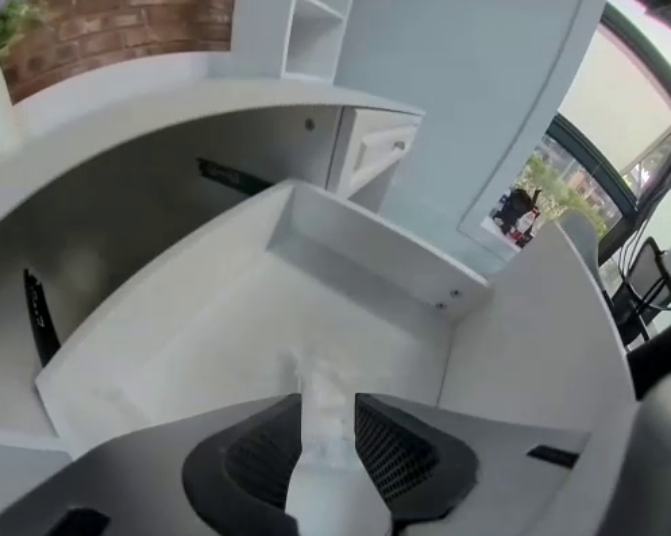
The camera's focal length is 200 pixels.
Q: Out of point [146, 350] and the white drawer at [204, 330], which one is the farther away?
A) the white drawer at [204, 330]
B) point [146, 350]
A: A) the white drawer at [204, 330]
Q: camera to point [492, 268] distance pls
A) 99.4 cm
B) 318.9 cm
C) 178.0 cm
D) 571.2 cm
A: A) 99.4 cm
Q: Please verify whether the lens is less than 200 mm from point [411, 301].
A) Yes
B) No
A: B) No
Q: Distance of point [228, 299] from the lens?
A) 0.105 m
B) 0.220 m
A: B) 0.220 m
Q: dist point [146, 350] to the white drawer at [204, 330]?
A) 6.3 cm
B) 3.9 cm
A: A) 6.3 cm
